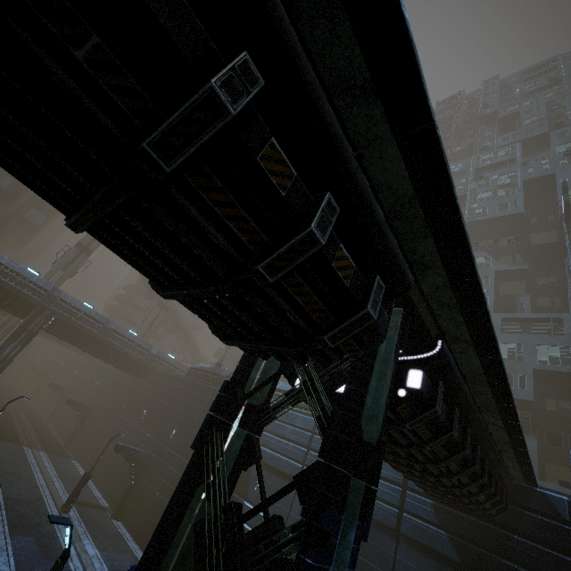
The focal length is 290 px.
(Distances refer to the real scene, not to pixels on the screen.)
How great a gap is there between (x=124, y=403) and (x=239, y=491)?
22737 millimetres

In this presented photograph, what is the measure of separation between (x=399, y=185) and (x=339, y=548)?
475cm

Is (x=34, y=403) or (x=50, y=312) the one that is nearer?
(x=50, y=312)

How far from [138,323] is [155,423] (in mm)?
33203

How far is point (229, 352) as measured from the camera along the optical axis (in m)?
52.8

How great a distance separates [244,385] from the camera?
5.81 m

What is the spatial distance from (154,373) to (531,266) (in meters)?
47.8

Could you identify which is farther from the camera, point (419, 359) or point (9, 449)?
point (9, 449)

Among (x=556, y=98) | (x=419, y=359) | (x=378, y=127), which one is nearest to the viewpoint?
(x=378, y=127)

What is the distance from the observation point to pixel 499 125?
49.7 meters

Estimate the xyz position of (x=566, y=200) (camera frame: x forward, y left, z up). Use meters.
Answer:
(27.89, -27.41, 8.32)

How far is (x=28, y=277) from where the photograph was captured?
2720cm

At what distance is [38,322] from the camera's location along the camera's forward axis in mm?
30109

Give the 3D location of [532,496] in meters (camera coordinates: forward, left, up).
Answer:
(11.55, -9.98, -8.53)

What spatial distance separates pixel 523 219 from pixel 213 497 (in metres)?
42.8

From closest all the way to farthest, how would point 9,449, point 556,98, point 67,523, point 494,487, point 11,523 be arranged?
point 67,523
point 494,487
point 11,523
point 9,449
point 556,98

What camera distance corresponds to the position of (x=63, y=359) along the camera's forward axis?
60.3 metres

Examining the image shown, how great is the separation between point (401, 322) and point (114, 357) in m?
35.5

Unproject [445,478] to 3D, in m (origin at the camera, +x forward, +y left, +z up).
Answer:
(8.05, -4.51, -5.44)

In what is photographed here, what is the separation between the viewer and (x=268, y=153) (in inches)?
96.8

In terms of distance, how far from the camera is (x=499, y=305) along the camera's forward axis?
106 feet

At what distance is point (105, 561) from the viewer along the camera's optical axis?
17.3 metres
